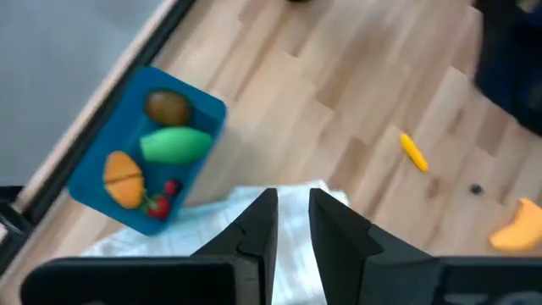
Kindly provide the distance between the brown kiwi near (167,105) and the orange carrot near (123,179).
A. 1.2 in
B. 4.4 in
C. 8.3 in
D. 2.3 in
B.
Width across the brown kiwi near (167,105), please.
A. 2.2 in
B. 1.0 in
A.
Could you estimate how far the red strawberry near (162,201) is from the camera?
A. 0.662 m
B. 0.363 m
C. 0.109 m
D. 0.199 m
B.
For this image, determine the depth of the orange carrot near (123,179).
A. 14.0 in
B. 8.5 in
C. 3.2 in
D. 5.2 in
A.
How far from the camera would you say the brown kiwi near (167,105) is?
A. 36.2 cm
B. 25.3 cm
A.
